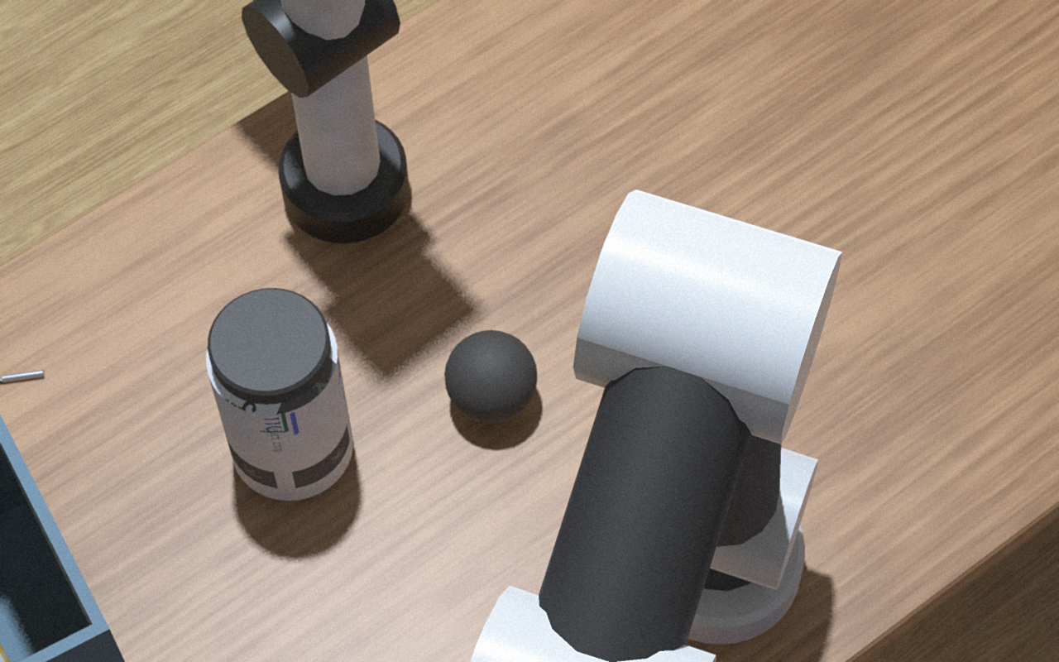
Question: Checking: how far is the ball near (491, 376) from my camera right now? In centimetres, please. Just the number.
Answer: 138

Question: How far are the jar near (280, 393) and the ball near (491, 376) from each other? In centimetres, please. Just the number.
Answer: 15

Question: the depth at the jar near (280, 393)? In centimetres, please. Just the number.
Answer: 128

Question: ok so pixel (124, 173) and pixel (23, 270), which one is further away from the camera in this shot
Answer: pixel (124, 173)

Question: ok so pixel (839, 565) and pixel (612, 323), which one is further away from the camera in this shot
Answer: pixel (839, 565)

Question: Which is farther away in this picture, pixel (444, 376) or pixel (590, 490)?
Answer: pixel (444, 376)

